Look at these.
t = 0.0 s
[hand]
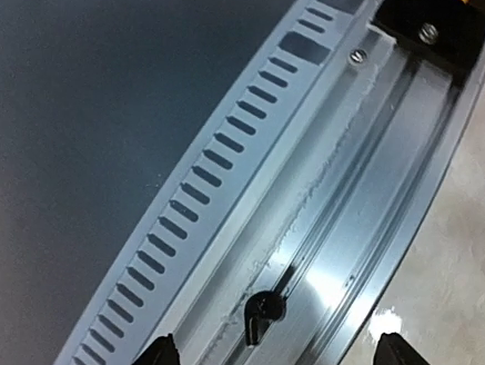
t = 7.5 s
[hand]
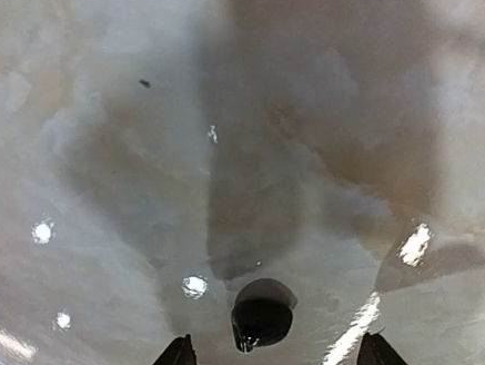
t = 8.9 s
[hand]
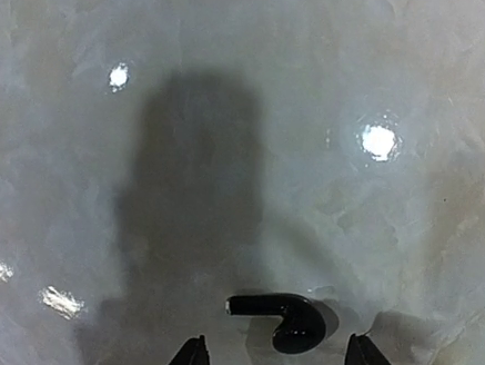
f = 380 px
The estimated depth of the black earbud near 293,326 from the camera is 114 millimetres.
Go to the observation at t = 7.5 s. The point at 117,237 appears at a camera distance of 110 millimetres.
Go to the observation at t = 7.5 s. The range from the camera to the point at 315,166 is 85 millimetres.
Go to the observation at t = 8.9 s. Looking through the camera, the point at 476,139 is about 104 millimetres away.
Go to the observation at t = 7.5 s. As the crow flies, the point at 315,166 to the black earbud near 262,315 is 52 millimetres.
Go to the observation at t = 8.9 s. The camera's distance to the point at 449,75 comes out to 103 millimetres.
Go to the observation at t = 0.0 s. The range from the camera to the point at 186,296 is 190 millimetres.
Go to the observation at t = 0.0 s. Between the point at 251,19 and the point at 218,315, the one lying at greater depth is the point at 251,19.
